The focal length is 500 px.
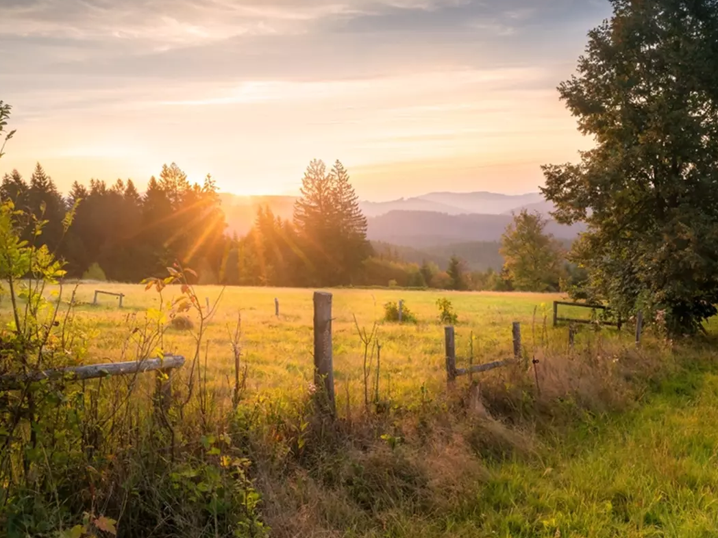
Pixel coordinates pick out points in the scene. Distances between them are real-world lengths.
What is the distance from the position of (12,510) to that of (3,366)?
1.08m

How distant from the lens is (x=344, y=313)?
27.8 metres

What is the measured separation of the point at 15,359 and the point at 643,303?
1590 cm

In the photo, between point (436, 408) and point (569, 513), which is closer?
point (569, 513)

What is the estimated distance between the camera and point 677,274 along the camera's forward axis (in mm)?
14715

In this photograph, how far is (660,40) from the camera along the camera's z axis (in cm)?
1498

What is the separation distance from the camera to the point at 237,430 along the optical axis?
5.50m

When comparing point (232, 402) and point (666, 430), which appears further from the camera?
point (666, 430)

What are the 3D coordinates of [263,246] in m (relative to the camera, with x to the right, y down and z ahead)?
(-13.99, -3.42, 75.30)

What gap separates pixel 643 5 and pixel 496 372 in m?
13.7

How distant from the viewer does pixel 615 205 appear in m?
16.2

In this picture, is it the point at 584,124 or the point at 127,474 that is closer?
the point at 127,474

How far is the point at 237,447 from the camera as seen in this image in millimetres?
5325

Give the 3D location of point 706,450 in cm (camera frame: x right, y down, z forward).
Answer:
(477, 250, 664)

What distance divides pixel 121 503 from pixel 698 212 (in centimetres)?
1582

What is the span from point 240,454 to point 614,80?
15866 millimetres

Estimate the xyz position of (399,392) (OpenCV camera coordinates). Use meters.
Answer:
(0.73, 2.18, 8.86)

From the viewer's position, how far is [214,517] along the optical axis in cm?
449

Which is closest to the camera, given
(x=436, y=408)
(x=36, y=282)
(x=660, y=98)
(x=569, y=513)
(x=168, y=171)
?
(x=36, y=282)

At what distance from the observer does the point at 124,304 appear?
2915 centimetres

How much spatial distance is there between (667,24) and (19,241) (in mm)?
17952

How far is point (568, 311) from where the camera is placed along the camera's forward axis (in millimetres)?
27196

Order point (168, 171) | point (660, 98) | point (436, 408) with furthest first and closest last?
point (168, 171) → point (660, 98) → point (436, 408)
